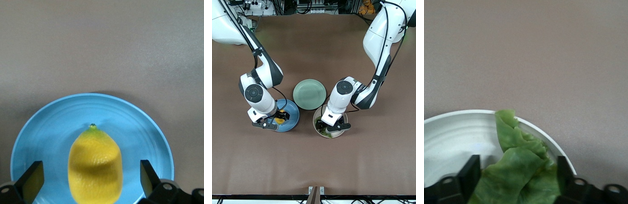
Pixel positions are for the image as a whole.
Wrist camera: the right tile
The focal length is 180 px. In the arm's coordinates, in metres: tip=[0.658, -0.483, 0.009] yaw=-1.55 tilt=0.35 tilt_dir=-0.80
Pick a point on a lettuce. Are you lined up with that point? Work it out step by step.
Lettuce: at (519, 168)
Going straight down, the gripper lands at: (518, 167)
Gap right in the image ≈ -0.002 m
Gap up in the image ≈ 0.003 m
Image right, in the arm's axes = (cos(yaw), sin(yaw)) = (cos(-1.55), sin(-1.55)) = (0.021, -1.000)
Image up, in the arm's axes = (-sin(yaw), cos(yaw)) = (1.000, 0.021)
Move = gap right * image right + gap up * image up = -0.002 * (0.021, -1.000) + 0.003 * (1.000, 0.021) = (0.003, 0.002) m
Goal = tip + move = (0.658, -0.483) + (0.003, 0.002) = (0.661, -0.481) m
Length of the move = sqrt(0.003^2 + 0.002^2) = 0.004 m
Lined up (within 0.02 m)? 0.004 < 0.02, so yes
